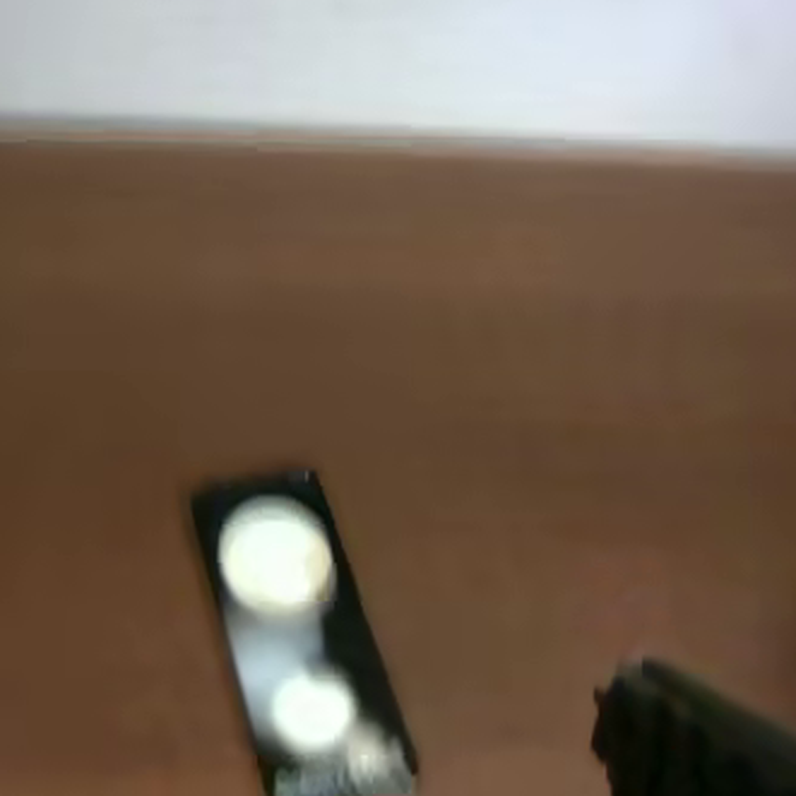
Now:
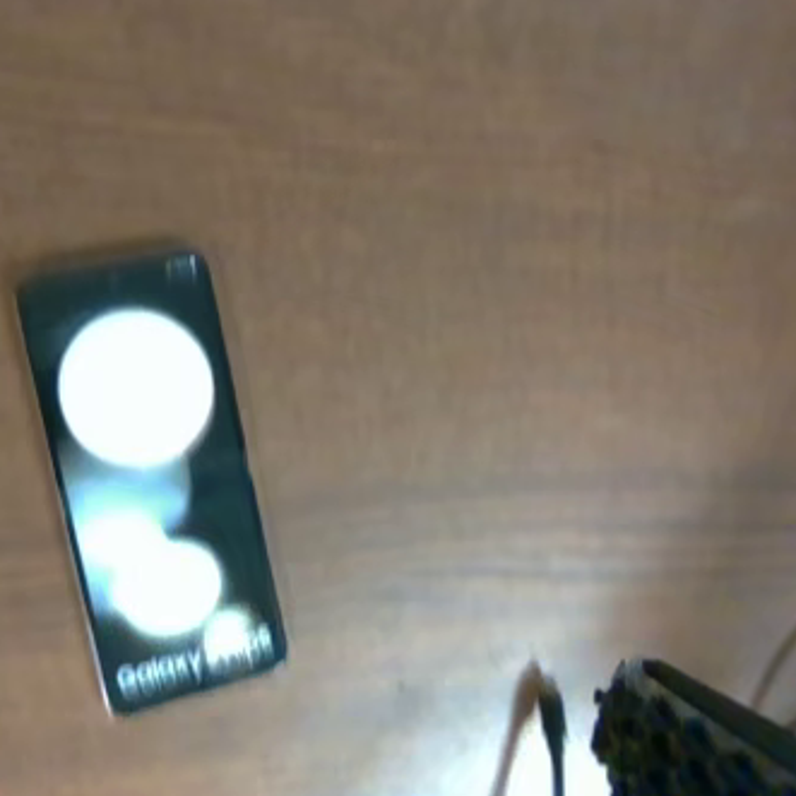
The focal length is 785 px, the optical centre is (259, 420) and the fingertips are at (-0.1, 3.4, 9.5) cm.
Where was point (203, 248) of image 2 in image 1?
[313, 466]
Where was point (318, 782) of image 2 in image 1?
out of view
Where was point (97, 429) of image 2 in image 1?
[250, 589]
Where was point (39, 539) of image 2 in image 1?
[209, 675]
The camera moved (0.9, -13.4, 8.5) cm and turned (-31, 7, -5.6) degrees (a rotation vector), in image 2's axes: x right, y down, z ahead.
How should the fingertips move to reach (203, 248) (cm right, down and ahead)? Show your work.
In image 1: (313, 466)
Lens distortion: small
Without the rotation = (313, 466) rotated by (31, -7, 5.6) degrees = (233, 10)
Shift in y = 10 - 248 = -238 px
Pixels from centre = 10 - 420 = -410 px
Depth = (focal length · move down - pixels from centre · move ahead) / shift = (785 · (-13.4) - (-410) · 8.5) / (-238) = (-10519 - (-3485)) / (-238) = -7034 / (-238) = 29.6 cm
Right of the camera = (x - centre x) · depth / focal length = (203 - 259) · 29.6 / 785 = -2.1 cm
Down from the camera = (y - centre y) · depth / focal length = (248 - 420) · 29.6 / 785 = -6.5 cm
From the fingertips = (right, down, depth) - fingertips = (-2.1, -6.5, 29.6) - (-0.1, 3.4, 9.5) = (-2.0, -9.9, 20.1) cm
Between the fingers? no
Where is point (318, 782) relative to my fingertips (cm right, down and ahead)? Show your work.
In image 1: out of view, so can't triangulate
Depth by eye ≈ 31.1 cm
Right of the camera ≈ 2.4 cm
Down from the camera ≈ 14.5 cm
From the fingertips = (right, down, depth) - fingertips = (2.4, 14.5, 31.1) - (-0.1, 3.4, 9.5) = (2.5, 11.1, 21.6) cm
Between the fingers? no
